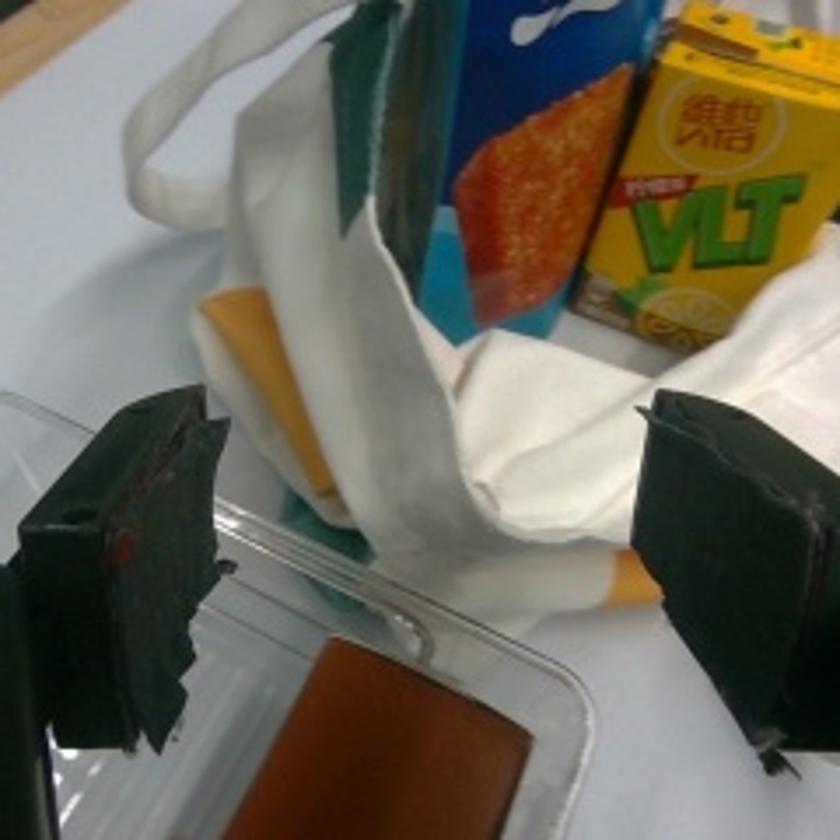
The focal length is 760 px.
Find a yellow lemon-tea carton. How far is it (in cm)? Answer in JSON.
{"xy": [768, 110], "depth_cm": 21.2}
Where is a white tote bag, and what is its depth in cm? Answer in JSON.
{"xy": [453, 446], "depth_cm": 14.4}
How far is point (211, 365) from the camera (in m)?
0.255
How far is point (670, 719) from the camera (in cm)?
21.6
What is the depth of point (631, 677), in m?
0.222
